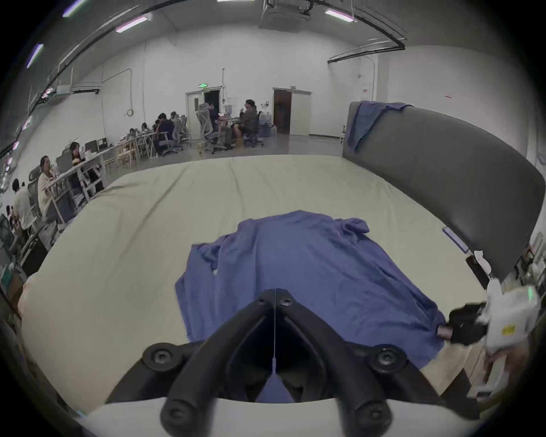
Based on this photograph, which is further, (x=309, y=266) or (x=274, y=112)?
(x=274, y=112)

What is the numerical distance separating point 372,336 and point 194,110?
7.403m

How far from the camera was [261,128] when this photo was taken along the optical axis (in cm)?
534.0

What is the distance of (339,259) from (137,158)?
5.358 metres

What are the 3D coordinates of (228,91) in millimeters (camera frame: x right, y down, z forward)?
(-1748, -5019, 4918)

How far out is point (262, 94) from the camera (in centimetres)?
528.7

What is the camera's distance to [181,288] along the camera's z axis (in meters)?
0.287

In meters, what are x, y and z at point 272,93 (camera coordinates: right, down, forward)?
(-0.031, -5.110, 5.337)

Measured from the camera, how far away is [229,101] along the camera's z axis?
515.9 cm

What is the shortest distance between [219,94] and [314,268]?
281.10 inches

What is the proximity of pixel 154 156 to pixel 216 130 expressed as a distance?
88.67 inches

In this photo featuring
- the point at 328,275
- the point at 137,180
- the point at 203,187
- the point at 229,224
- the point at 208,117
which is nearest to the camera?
the point at 328,275

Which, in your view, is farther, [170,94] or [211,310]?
[170,94]

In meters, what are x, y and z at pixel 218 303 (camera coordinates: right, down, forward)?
(-0.100, 0.154, 0.258)

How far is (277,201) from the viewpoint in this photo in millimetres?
588

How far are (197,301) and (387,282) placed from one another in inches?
15.80

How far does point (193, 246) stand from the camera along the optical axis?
38.1 centimetres

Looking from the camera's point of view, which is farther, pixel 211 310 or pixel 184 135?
pixel 184 135

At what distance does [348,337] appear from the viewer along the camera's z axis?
0.180 meters

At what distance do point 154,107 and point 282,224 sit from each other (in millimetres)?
7736

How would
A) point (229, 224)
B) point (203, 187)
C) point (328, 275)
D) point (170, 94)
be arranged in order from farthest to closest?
point (170, 94) > point (203, 187) > point (229, 224) > point (328, 275)

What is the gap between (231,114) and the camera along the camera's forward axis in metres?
5.506

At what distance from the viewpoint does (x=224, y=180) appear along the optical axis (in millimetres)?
751
